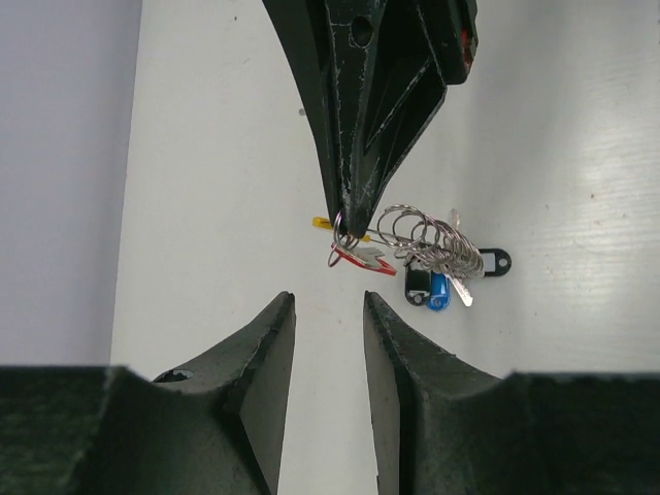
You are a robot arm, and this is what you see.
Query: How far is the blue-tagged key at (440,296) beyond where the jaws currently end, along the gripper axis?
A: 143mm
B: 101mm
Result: B
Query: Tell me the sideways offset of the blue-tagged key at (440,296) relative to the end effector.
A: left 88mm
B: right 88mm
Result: B
